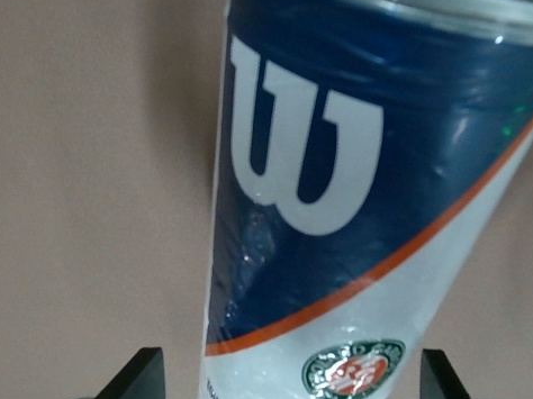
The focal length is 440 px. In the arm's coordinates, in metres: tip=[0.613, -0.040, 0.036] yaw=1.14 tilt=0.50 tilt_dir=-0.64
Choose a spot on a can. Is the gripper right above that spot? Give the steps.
Can: pixel (397, 70)
Going straight down, the gripper lands at: (292, 374)
Gap right in the picture ~ 0.027 m
Gap up in the picture ~ 0.123 m
Picture right, in the arm's axes = (cos(yaw), sin(yaw)) = (cos(1.14), sin(1.14)) = (0.418, 0.909)
Picture up, in the arm's axes = (-sin(yaw), cos(yaw)) = (-0.909, 0.418)
Move = gap right * picture right + gap up * picture up = 0.027 * (0.418, 0.909) + 0.123 * (-0.909, 0.418) = (-0.101, 0.076) m
Target = tip + move = (0.613, -0.040) + (-0.101, 0.076) = (0.512, 0.036) m
Distance to move = sqrt((-0.101)**2 + 0.076**2) = 0.126 m
Lined up (within 0.02 m)? 0.126 >= 0.02, so no
